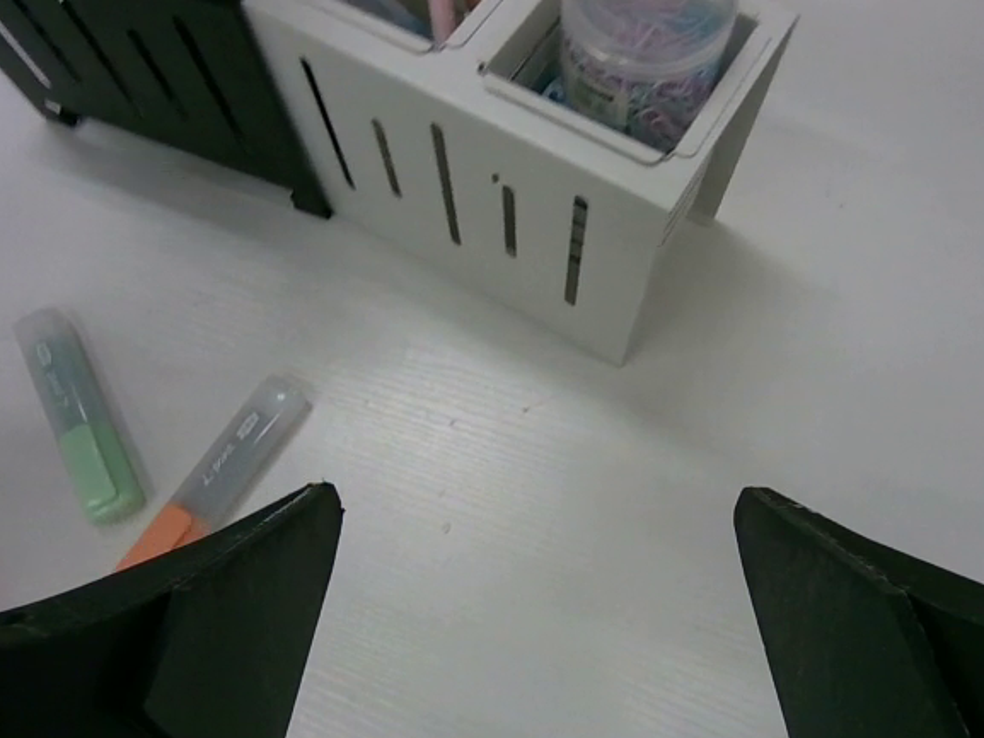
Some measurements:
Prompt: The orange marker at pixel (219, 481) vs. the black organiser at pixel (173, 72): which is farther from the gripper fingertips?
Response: The black organiser.

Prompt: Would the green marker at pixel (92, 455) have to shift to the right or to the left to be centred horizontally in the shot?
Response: Right.

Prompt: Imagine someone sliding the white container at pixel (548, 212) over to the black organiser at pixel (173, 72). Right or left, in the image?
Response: Left.

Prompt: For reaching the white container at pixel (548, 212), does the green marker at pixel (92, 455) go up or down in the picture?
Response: Up.

